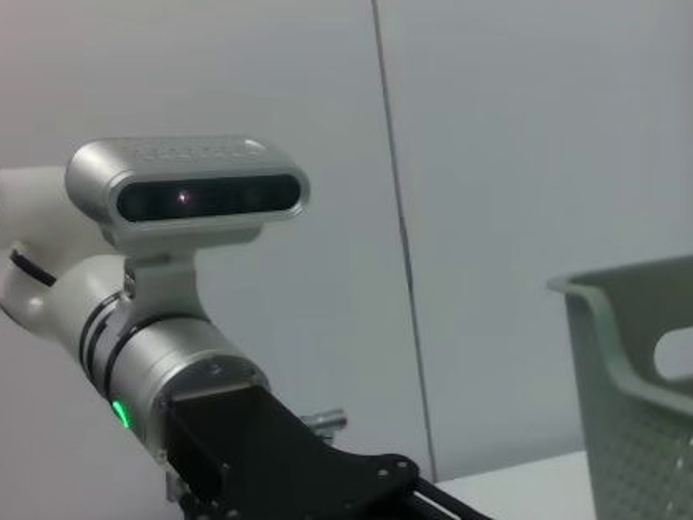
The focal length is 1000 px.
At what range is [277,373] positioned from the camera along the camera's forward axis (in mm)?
803

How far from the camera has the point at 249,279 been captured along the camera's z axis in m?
0.793

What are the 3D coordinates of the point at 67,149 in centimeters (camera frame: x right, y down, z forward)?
(-20.4, -8.0, 76.0)

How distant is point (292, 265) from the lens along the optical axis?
31.49 inches

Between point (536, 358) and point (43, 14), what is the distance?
47.1 cm

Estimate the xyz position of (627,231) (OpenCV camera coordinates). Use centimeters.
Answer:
(24.5, -2.6, 86.4)

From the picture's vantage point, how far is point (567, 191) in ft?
2.789

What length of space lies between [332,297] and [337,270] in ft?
0.071

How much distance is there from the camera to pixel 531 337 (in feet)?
2.787

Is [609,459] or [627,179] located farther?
[627,179]

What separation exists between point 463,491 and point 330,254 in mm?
216

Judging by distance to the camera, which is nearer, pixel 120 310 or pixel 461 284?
pixel 120 310

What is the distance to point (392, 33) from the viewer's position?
2.654ft

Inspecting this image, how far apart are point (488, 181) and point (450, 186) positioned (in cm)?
3.4

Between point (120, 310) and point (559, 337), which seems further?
point (559, 337)

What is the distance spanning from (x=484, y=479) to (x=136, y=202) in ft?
1.539

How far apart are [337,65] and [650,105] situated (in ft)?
0.910

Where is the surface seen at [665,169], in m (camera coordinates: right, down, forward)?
(0.279, -0.079, 0.869)

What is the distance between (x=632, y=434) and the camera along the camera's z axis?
1.315ft

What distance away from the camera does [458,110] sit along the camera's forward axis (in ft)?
2.706

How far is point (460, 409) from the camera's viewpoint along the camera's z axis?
2.749ft
